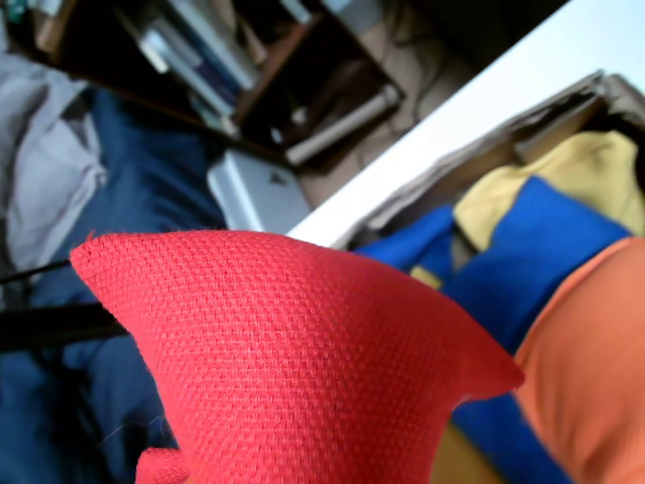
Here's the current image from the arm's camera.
Query: Which one is closer up, the point at (571, 428) or the point at (538, 95)?
Result: Pretty sure it's the point at (571, 428).
Query: Can you tell how far the point at (237, 102) is from the camera? Give it in inches.
Result: I'd say 24.6 in.
Query: Give the 3D distance separating the point at (571, 428) and the point at (157, 45). Give it in inches.
Result: Approximately 24.1 in.
Query: How much distance separates the camera from the point at (157, 45)? Give it in inches.
Result: Approximately 19.9 in.
Query: Which would the camera see as farther away: the point at (210, 70) or the point at (17, 175)?
Result: The point at (17, 175), I'd say.
Query: Depth of the point at (32, 91) from the viewer? Give it in inches.
Result: Maybe 25.0 in.
Query: how far the point at (32, 91) from the point at (237, 102)
Give it in inches.
Result: It comes to 15.0 in.
